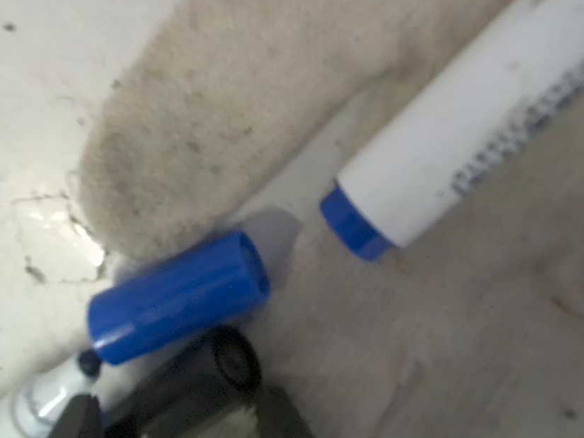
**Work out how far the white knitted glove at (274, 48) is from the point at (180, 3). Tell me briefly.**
~2.0 cm

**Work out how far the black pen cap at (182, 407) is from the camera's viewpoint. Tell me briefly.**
Roughly 9.0 cm.

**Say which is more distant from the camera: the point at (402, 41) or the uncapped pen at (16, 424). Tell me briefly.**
The farther one is the uncapped pen at (16, 424).

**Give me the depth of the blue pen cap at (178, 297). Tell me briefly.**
Around 8.8 cm.

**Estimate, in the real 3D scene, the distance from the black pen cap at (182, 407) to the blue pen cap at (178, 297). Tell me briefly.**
They're about 1.8 cm apart.

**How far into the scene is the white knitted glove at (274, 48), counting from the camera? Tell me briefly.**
Roughly 7.8 cm.

